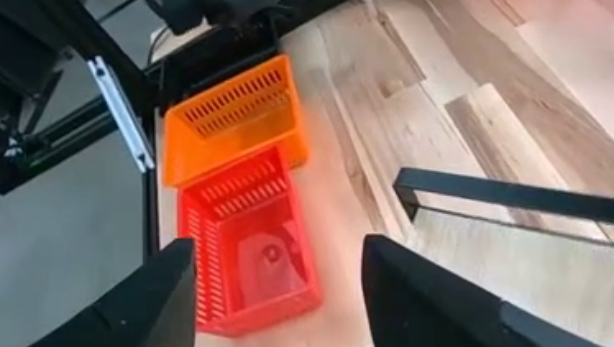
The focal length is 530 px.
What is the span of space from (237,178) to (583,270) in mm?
328

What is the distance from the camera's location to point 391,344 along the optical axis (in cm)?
9.4

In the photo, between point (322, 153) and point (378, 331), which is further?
point (322, 153)

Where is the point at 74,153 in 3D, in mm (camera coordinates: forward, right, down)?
(744, -340, -29)

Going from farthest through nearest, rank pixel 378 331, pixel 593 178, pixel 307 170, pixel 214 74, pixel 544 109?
pixel 214 74 → pixel 307 170 → pixel 544 109 → pixel 593 178 → pixel 378 331

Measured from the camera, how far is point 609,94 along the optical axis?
17.52 inches

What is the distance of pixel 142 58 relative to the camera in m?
0.758

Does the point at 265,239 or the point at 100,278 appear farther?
the point at 100,278

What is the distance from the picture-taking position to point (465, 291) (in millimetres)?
84

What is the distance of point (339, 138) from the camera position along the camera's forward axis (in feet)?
1.756

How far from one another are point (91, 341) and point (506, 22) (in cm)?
54.2

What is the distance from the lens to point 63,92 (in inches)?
108.01

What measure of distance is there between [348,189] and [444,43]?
182 millimetres

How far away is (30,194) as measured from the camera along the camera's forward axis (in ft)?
7.310

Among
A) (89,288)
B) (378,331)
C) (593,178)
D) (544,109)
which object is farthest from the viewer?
(89,288)

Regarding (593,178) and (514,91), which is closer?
(593,178)

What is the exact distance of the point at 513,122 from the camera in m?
0.466

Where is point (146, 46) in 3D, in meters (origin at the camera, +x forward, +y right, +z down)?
(0.775, -0.241, -0.190)

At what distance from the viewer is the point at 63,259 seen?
187.9 cm

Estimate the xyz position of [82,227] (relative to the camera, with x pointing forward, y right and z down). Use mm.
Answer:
(1937, -853, 206)

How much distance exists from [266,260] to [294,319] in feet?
0.219

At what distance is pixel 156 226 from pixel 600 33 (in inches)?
17.94

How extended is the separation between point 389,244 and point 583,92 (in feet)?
1.355
